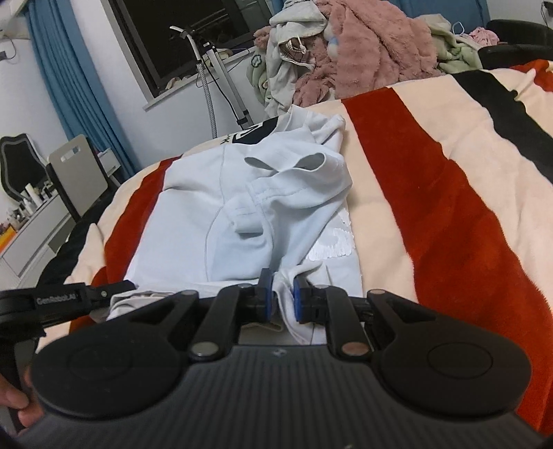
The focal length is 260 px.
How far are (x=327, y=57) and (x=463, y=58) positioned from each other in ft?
1.980

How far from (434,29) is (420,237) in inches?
44.76

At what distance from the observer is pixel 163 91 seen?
144.5 cm

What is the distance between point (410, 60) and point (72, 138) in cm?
213.2

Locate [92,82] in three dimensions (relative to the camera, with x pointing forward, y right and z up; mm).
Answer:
(1237, -1311, 928)

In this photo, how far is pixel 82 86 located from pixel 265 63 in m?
1.321

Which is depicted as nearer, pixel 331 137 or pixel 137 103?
pixel 331 137

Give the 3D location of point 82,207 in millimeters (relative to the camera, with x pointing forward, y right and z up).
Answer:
(989, -979, 40)

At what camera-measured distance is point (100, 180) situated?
1.144 m

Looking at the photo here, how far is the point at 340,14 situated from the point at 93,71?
1.631 metres

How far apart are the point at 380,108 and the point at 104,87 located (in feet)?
6.157

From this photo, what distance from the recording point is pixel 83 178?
3.320 feet

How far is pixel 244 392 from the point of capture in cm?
4.4

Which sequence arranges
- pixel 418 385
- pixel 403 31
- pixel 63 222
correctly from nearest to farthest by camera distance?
pixel 418 385, pixel 403 31, pixel 63 222

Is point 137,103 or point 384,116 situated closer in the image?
point 384,116

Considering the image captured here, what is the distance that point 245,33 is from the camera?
129.3 centimetres

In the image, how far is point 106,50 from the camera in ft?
3.902

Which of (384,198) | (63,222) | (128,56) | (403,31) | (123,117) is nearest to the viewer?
(384,198)

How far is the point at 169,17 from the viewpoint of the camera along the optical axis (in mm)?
1181

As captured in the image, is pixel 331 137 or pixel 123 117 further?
pixel 123 117

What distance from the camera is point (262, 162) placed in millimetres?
214

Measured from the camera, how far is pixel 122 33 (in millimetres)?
1159

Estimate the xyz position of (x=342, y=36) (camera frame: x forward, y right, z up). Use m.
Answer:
(0.730, 0.216, 0.634)
